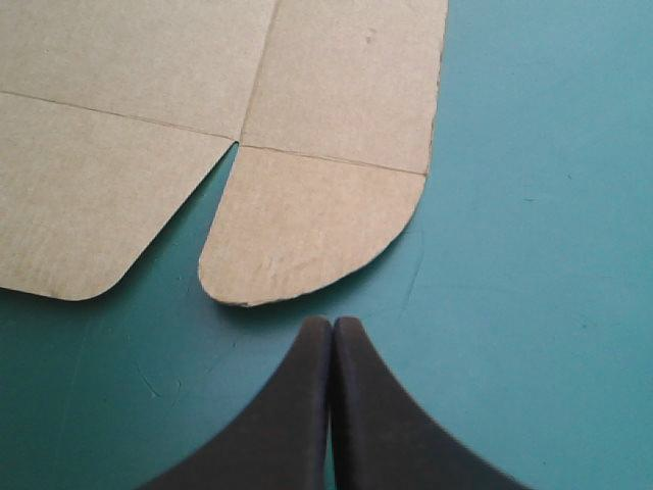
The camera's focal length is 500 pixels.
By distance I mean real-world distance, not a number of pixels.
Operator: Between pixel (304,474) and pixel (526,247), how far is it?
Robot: 20.2 cm
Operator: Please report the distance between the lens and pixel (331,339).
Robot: 10.5 cm
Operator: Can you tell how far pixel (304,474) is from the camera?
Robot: 6.2 cm
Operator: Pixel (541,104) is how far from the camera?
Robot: 27.4 cm
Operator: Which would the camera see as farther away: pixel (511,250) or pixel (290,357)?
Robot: Pixel (511,250)
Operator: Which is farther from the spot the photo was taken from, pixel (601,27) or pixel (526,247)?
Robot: Pixel (601,27)
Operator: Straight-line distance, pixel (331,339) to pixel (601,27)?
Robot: 28.8 cm
